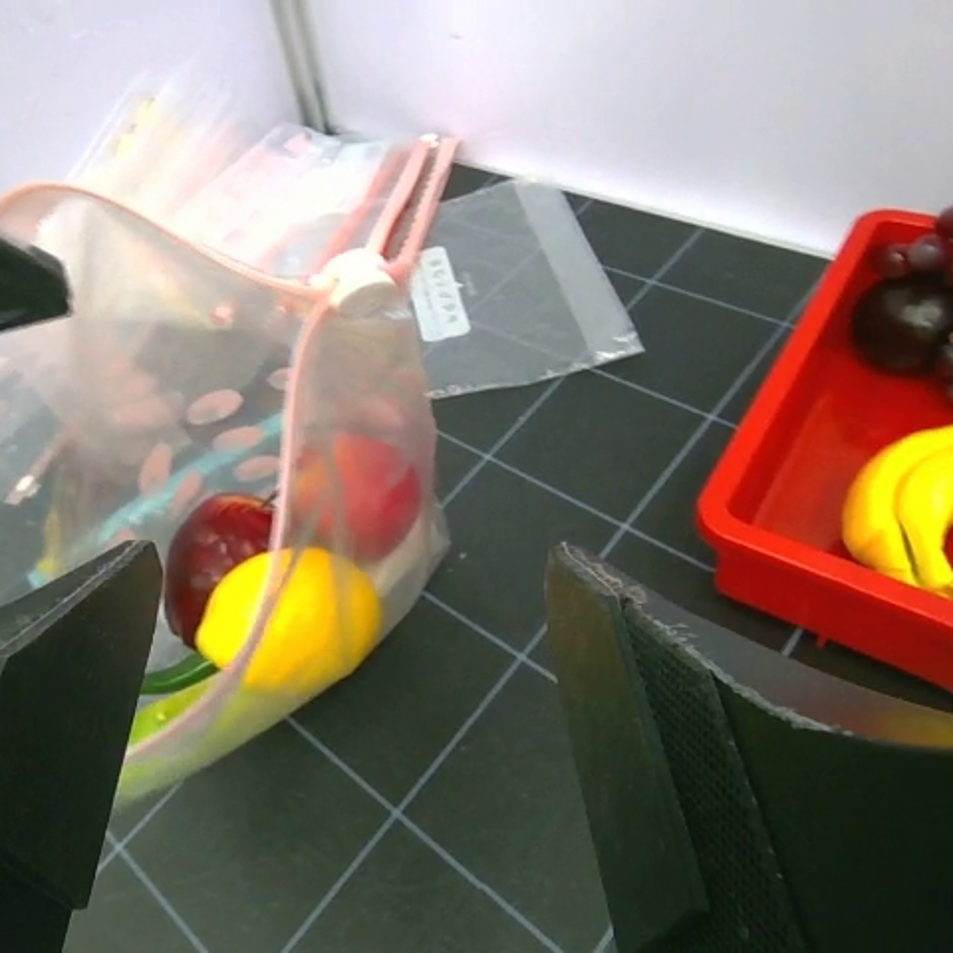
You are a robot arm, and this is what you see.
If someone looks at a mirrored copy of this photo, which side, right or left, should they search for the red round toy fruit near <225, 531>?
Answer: Right.
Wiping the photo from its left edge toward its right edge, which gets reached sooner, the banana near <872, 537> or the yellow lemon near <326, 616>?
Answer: The yellow lemon.
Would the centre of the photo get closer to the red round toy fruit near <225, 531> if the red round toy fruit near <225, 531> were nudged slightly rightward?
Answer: Yes.
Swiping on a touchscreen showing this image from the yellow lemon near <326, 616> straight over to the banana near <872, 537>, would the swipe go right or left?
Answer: Right.
